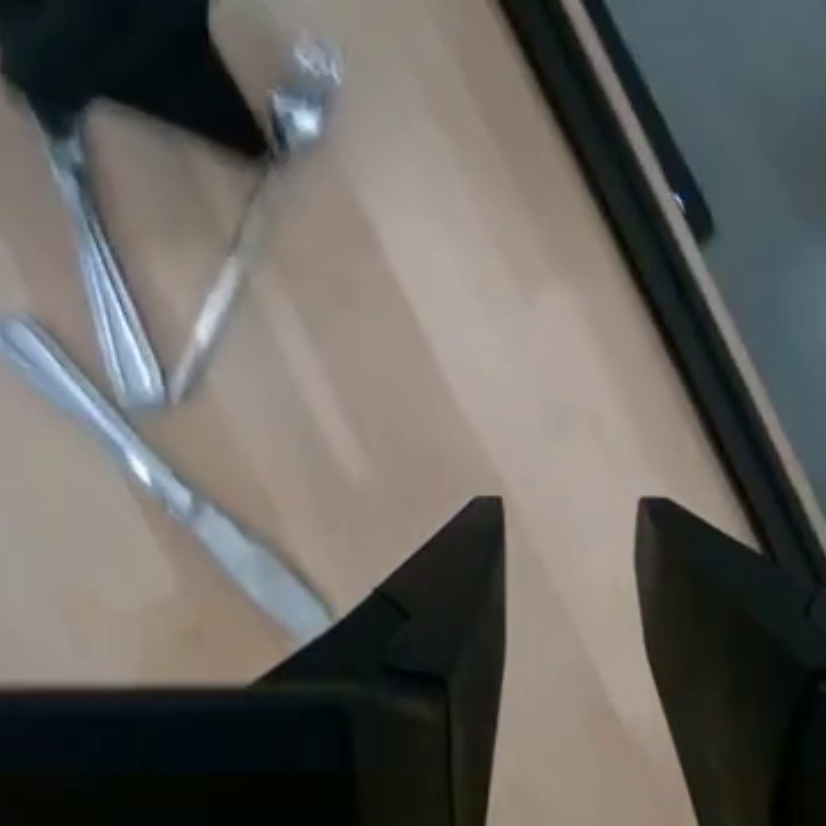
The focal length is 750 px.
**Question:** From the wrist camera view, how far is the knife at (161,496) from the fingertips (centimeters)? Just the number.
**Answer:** 25.6

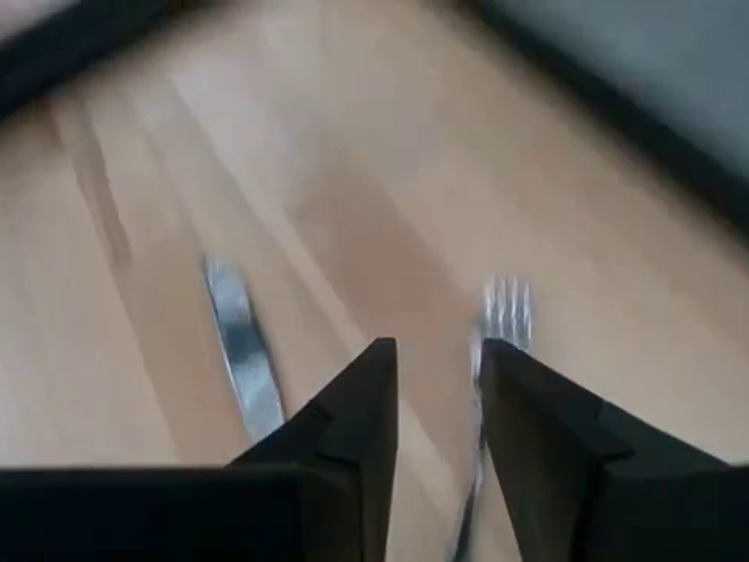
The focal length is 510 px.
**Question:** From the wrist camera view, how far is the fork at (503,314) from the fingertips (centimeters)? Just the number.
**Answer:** 11.0

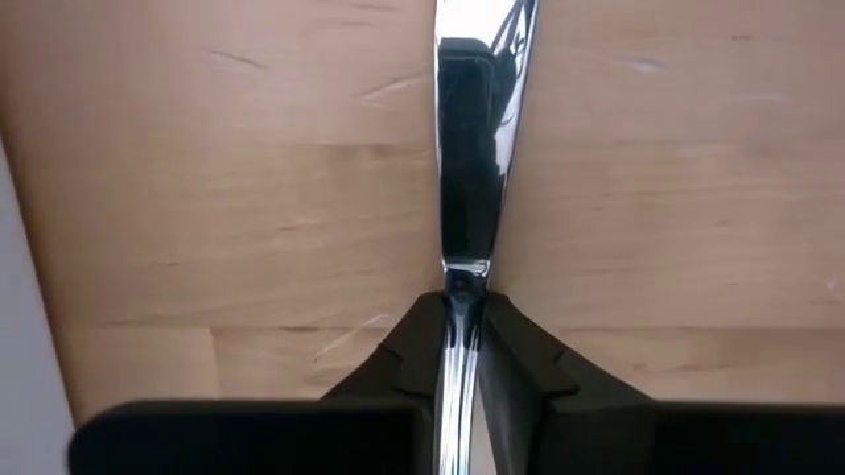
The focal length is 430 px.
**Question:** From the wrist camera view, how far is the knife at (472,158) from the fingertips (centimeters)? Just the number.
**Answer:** 4.0

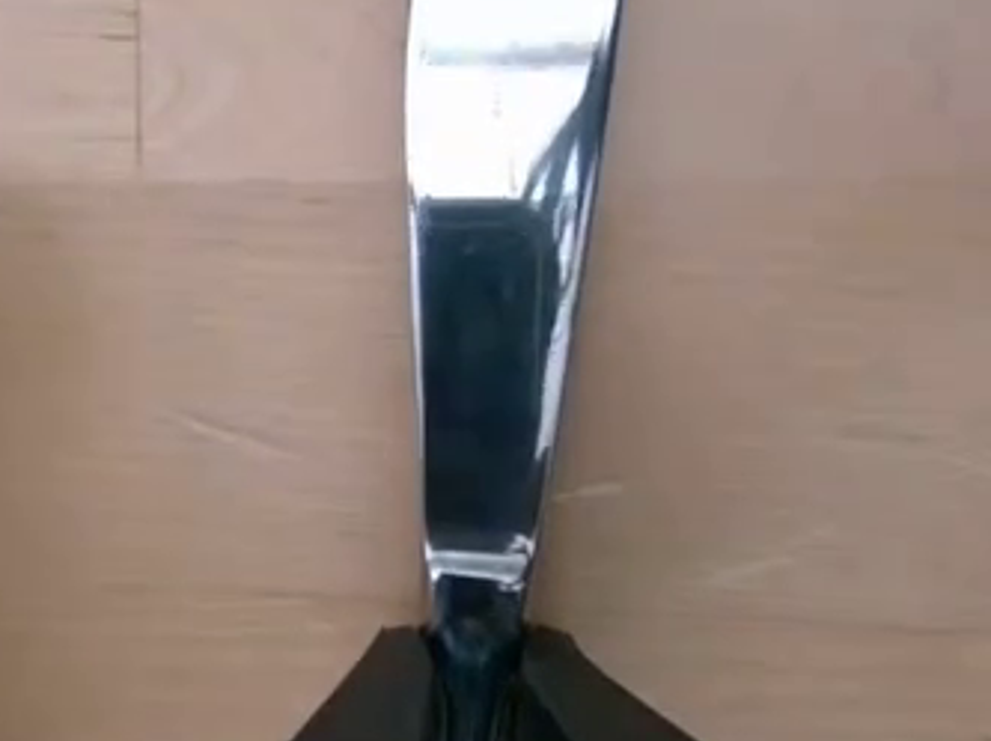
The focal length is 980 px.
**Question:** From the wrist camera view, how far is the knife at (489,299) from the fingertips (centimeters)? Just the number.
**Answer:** 4.1

